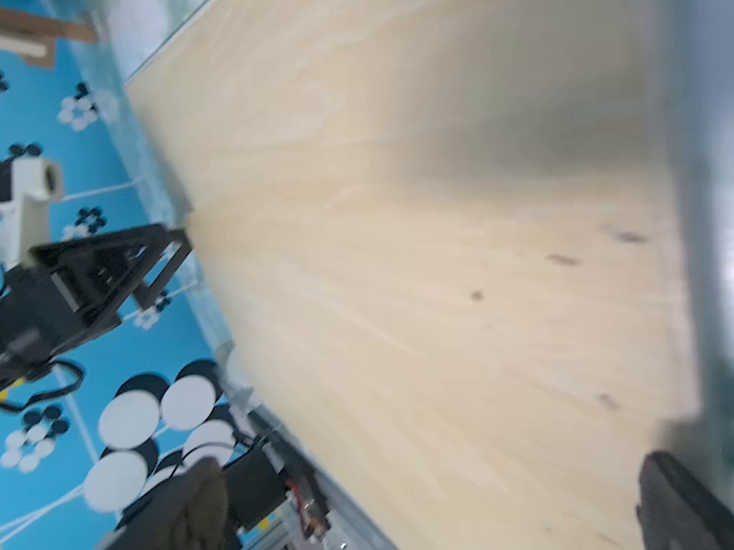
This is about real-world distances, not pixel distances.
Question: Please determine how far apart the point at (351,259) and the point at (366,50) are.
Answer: roughly 76 millimeters

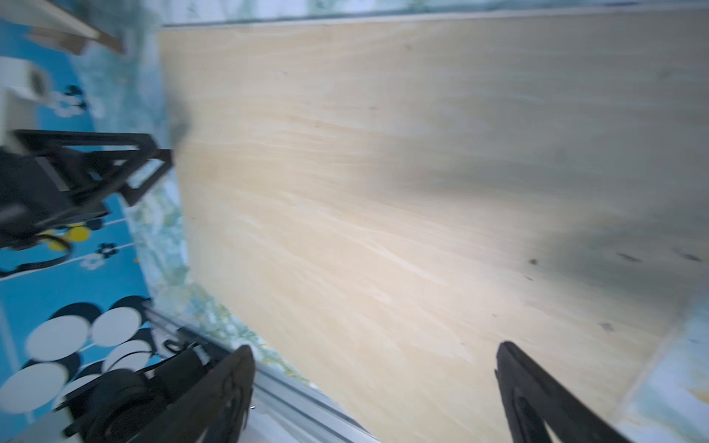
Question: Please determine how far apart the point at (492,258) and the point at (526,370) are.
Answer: roughly 67 millimeters

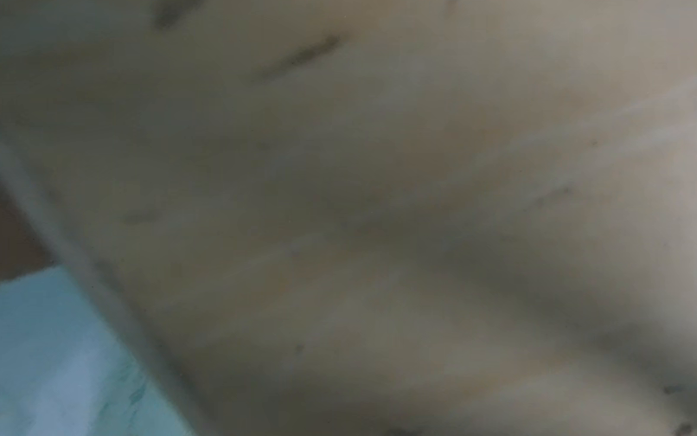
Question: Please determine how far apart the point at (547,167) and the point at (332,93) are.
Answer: roughly 22 millimeters

